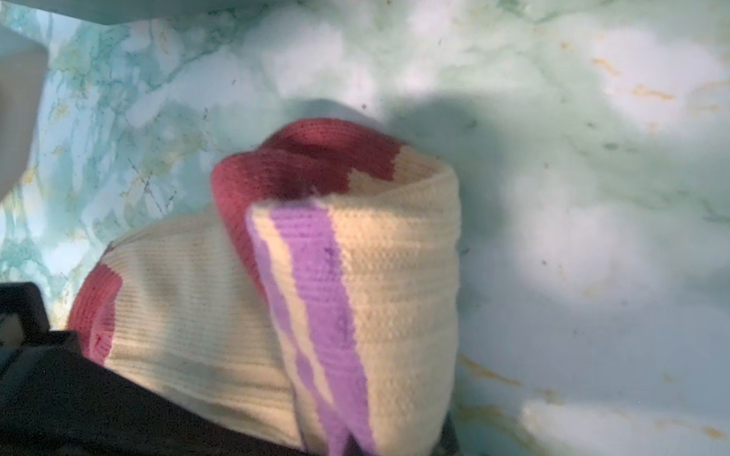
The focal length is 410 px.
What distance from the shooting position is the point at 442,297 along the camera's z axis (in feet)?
0.26

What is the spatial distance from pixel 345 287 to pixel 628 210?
57 millimetres

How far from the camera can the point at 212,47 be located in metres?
0.16

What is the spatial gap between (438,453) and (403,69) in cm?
8.5

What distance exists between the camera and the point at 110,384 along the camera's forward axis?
0.334ft

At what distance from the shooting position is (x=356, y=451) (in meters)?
0.08

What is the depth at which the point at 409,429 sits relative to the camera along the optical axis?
0.08 metres

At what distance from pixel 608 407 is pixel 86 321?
181 millimetres

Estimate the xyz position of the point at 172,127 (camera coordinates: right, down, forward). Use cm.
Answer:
(-8.3, -4.2, 18.2)

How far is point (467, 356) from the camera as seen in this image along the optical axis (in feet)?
0.33

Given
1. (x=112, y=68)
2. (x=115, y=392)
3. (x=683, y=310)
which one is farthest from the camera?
(x=112, y=68)

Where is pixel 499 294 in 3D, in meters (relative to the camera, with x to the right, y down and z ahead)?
(0.032, 0.014, 0.095)

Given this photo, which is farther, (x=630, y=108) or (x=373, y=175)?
(x=373, y=175)

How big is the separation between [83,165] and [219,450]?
20.9 centimetres

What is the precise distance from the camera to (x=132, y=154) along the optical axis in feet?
0.68

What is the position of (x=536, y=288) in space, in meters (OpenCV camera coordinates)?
(0.038, 0.012, 0.090)

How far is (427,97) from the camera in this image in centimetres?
10.4

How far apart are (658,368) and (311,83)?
112 millimetres

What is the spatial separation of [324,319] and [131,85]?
0.19m

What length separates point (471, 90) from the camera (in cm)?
9.6

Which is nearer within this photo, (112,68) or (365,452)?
(365,452)

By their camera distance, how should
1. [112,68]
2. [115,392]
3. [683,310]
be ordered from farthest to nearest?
1. [112,68]
2. [115,392]
3. [683,310]

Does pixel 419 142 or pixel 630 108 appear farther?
pixel 419 142
